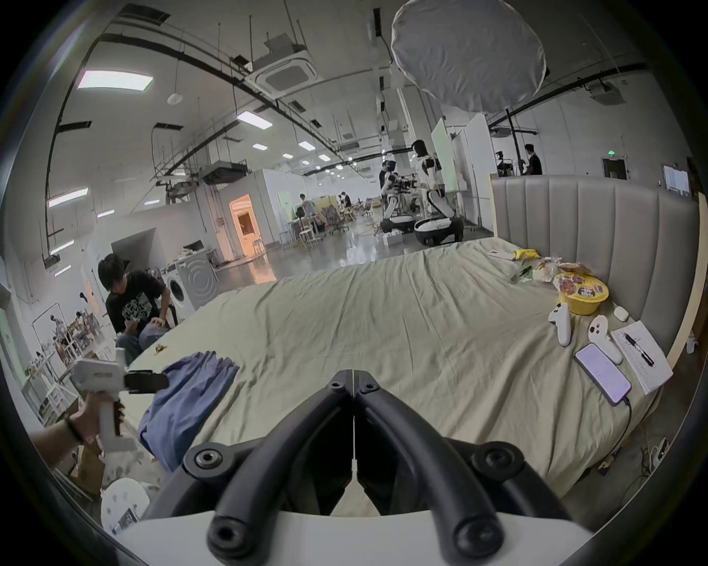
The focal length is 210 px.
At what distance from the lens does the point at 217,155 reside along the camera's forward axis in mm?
5469

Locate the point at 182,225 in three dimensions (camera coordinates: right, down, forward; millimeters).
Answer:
(-6225, -2085, 5735)

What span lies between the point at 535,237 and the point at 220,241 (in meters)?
8.412

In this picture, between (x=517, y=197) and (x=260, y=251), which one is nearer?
(x=517, y=197)

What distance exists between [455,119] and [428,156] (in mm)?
4346

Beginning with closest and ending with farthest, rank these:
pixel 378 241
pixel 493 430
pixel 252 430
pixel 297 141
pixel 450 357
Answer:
pixel 493 430 → pixel 252 430 → pixel 450 357 → pixel 378 241 → pixel 297 141

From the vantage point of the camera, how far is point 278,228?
22.728 ft

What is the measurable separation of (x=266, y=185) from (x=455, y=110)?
6.775 metres

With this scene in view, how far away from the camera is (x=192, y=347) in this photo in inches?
26.97

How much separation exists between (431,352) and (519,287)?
0.401 metres

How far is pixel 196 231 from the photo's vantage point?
6.316m

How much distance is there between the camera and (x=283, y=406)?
37.4 centimetres

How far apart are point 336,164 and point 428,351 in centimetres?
772.1

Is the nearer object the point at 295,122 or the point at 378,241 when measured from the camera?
the point at 378,241

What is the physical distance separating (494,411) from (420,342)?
24.5cm

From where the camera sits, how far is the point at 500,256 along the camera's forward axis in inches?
30.55

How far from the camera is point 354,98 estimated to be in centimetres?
560.4

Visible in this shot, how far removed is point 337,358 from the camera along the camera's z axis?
49.2 centimetres

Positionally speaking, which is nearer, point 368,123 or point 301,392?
point 301,392

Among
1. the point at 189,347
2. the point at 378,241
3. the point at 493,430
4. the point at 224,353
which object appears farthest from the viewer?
the point at 378,241

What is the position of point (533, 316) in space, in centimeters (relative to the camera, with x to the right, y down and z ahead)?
(47.1, 8.7, 41.2)

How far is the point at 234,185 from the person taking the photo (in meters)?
6.465

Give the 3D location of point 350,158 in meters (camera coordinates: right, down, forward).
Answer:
(-0.140, -4.664, 6.928)
